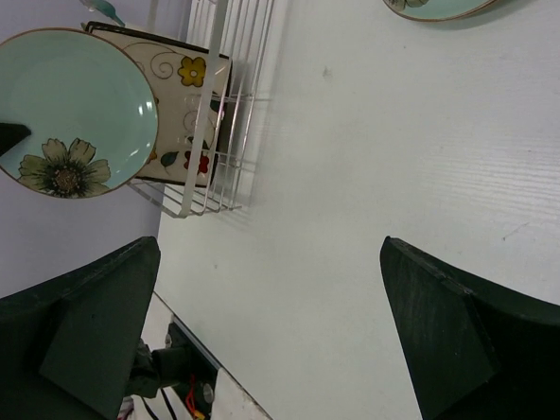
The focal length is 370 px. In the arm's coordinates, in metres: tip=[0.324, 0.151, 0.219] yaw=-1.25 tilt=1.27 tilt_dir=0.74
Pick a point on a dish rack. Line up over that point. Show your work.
Dish rack: at (223, 10)
Where the gripper would land: (500, 253)
Offset right in the picture: about -0.240 m
Offset up in the picture: about 0.305 m
Picture right, in the arm's axes = (cos(yaw), sin(yaw)) = (cos(-1.25), sin(-1.25)) = (0.315, -0.949)
Picture up, in the arm's axes = (-sin(yaw), cos(yaw)) = (0.949, 0.315)
Move = offset right * picture right + offset up * picture up = -0.240 * (0.315, -0.949) + 0.305 * (0.949, 0.315) = (0.214, 0.324) m
Goal = tip + move = (0.324, 0.151) + (0.214, 0.324) = (0.538, 0.475) m
Length of the move = sqrt(0.214^2 + 0.324^2) = 0.388 m
Already lined up (within 0.02 m)? 0.388 >= 0.02, so no
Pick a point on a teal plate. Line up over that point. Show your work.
Teal plate: at (63, 83)
Where the gripper would land: (500, 253)
Offset right in the picture: about -0.342 m
Offset up in the picture: about 0.203 m
Picture right, in the arm's axes = (cos(yaw), sin(yaw)) = (cos(-1.25), sin(-1.25)) = (0.315, -0.949)
Picture up, in the arm's axes = (-sin(yaw), cos(yaw)) = (0.949, 0.315)
Move = offset right * picture right + offset up * picture up = -0.342 * (0.315, -0.949) + 0.203 * (0.949, 0.315) = (0.085, 0.389) m
Goal = tip + move = (0.324, 0.151) + (0.085, 0.389) = (0.409, 0.540) m
Length of the move = sqrt(0.085^2 + 0.389^2) = 0.398 m
Already lined up (within 0.02 m)? 0.398 >= 0.02, so no
